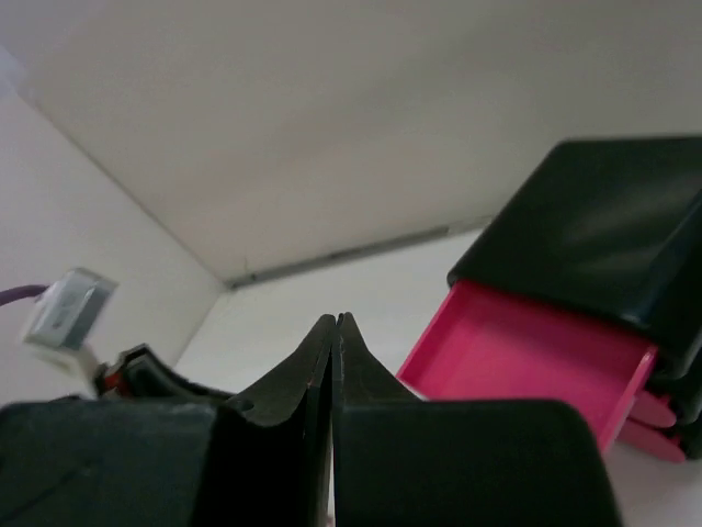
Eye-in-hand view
distance camera pixel (597, 387)
Answer in centimetres. -> 30.2 centimeters
Any idea how far pixel (395, 307) is from pixel (682, 62)? Answer in centimetres. -> 47.1 centimeters
Is the camera more than 20 centimeters away from pixel (406, 394)? -> no
From where this photo was taken, how far away is pixel (487, 344)? Answer in centimetres. -> 37.7 centimeters
Could you estimate how far pixel (53, 378) is from the camera? Answer in centimetres. -> 76.2 centimeters
Answer this for the image: pixel (548, 205) closer to the camera than pixel (395, 307)? -> yes
Pixel (682, 62) is how far from the camera? Answer in centimetres. -> 49.6 centimeters
